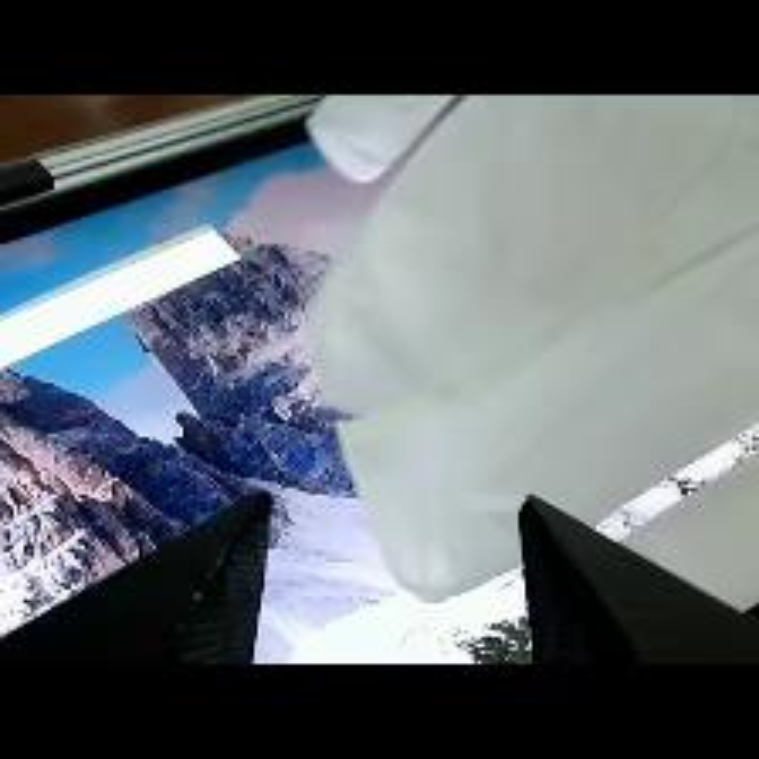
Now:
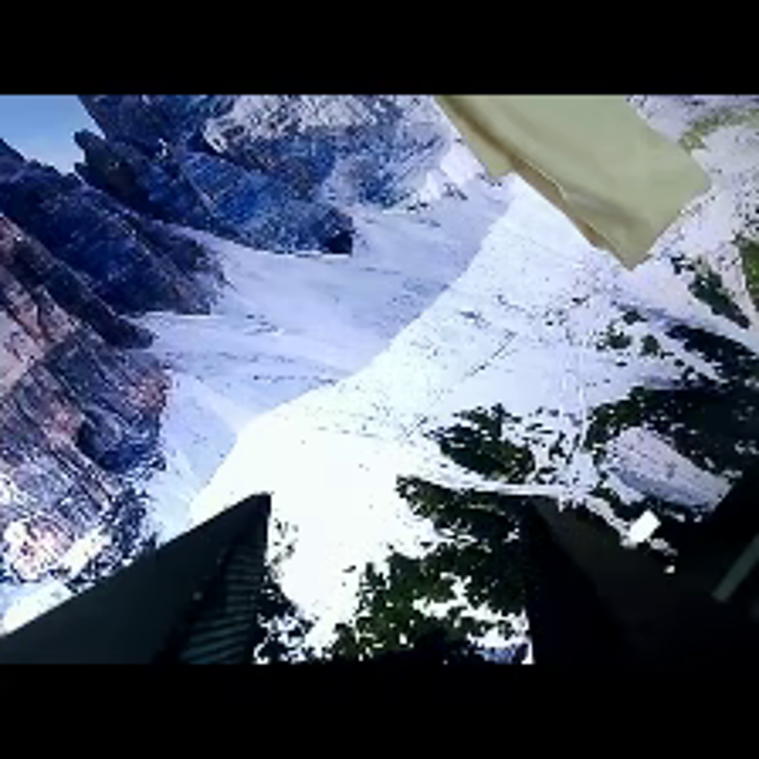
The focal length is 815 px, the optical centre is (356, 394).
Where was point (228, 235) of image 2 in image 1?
[292, 484]
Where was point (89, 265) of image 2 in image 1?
[181, 514]
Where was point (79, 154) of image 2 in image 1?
[179, 430]
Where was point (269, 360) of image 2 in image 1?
[322, 585]
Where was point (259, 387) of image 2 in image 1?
[314, 608]
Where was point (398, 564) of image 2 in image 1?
out of view
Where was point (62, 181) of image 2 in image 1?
[164, 450]
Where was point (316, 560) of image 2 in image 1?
out of view
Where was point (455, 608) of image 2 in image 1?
out of view
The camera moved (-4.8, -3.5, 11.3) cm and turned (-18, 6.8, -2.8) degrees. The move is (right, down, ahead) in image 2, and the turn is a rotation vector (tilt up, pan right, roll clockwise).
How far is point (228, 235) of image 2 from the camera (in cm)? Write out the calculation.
In image 1: (292, 484)
Lens distortion: small
With the camera's turn undone = (292, 484) rotated by (18, -6.8, 2.8) degrees = (193, 219)
Parallax in x = 193 − 228 = -35 px
Pixels from centre = 193 − 356 = -163 px
Depth = (focal length × move right − pixels from centre × move ahead) / parallax = (815 × (-4.8) − (-163) × 11.3) / (-35) = (-3912 − (-1841.9)) / (-35) = -2070.1 / (-35) = 59.1 cm
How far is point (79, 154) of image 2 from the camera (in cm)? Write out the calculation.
In image 1: (179, 430)
Lens distortion: small
With the camera's turn undone = (179, 430) rotated by (18, -6.8, 2.8) degrees = (70, 153)
Parallax in x = 70 − 79 = -9 px, too small to triangulate
Depth ≈ 61.9 cm
